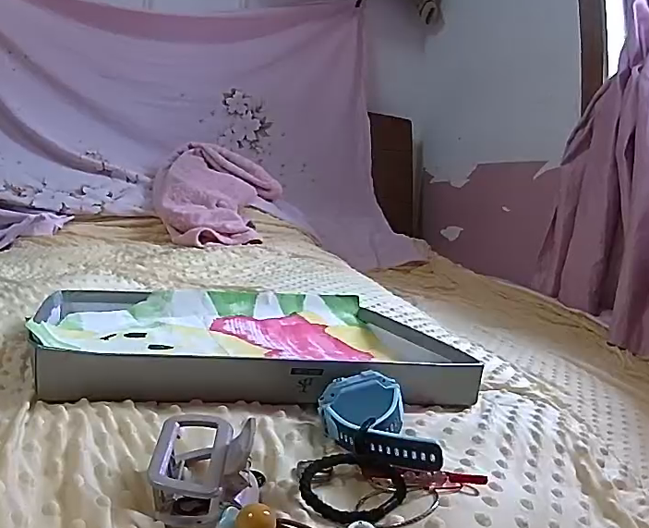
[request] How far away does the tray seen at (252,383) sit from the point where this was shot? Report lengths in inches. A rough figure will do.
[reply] That's 14 in.
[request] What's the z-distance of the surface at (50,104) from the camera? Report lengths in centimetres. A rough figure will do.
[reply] Close to 160 cm.
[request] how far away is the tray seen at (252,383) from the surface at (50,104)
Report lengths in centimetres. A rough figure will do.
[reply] It comes to 158 cm.
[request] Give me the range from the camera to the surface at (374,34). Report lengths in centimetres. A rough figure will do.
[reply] It's 210 cm away.
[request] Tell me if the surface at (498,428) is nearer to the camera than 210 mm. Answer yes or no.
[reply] No
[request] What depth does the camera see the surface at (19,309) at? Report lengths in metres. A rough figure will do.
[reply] 0.53 m.
